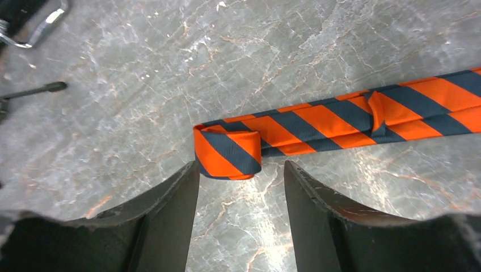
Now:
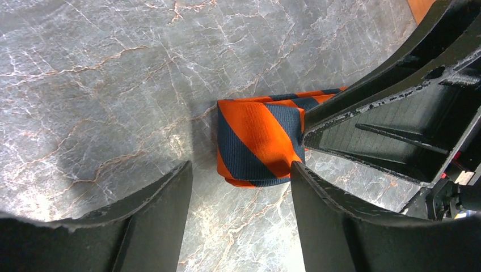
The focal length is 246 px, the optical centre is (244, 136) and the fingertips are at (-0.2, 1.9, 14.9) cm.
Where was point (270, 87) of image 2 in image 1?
[255, 106]
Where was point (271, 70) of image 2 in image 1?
[256, 93]
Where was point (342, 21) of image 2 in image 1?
[346, 28]
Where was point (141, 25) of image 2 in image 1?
[173, 86]
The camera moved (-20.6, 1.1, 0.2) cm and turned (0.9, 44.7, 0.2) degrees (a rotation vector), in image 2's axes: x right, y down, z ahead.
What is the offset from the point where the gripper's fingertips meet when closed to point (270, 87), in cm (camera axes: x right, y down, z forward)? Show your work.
Same point in image 1: (255, 106)
Lens distortion: small
Without the rotation = (255, 106) rotated by (-0.9, -44.7, -0.2) degrees = (22, 101)
Parallax in x = 22 − 270 = -248 px
Pixels from centre = 22 − 244 = -222 px
Depth = (focal length × move right − pixels from centre × move ahead) ÷ parallax = (246 × (-20.6) − (-222) × 0.2) ÷ (-248) = (-5067.6 − (-44.4)) ÷ (-248) = -5023.2 ÷ (-248) = 20.3 cm
Right of the camera = (x − centre x) × depth ÷ focal length = (270 − 244) × 20.3 ÷ 246 = 2.1 cm
Down from the camera = (y − centre y) × depth ÷ focal length = (87 − 136) × 20.3 ÷ 246 = -4.0 cm
From the fingertips = (right, down, depth) − fingertips = (2.1, -4.0, 20.3) − (-0.2, 1.9, 14.9) = (2.3, -5.9, 5.4) cm
Would closing now pinch that exact spot? no
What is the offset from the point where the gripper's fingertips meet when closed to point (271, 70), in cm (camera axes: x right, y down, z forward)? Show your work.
Same point in image 1: (256, 93)
Lens distortion: small
Without the rotation = (256, 93) rotated by (-0.9, -44.7, -0.2) degrees = (23, 84)
Parallax in x = 23 − 271 = -248 px
Pixels from centre = 23 − 244 = -221 px
Depth = (focal length × move right − pixels from centre × move ahead) ÷ parallax = (246 × (-20.6) − (-221) × 0.2) ÷ (-248) = (-5067.6 − (-44.2)) ÷ (-248) = -5023.4 ÷ (-248) = 20.3 cm
Right of the camera = (x − centre x) × depth ÷ focal length = (271 − 244) × 20.3 ÷ 246 = 2.2 cm
Down from the camera = (y − centre y) × depth ÷ focal length = (70 − 136) × 20.3 ÷ 246 = -5.4 cm
From the fingertips = (right, down, depth) − fingertips = (2.2, -5.4, 20.3) − (-0.2, 1.9, 14.9) = (2.4, -7.3, 5.4) cm
Would closing now pinch that exact spot? no
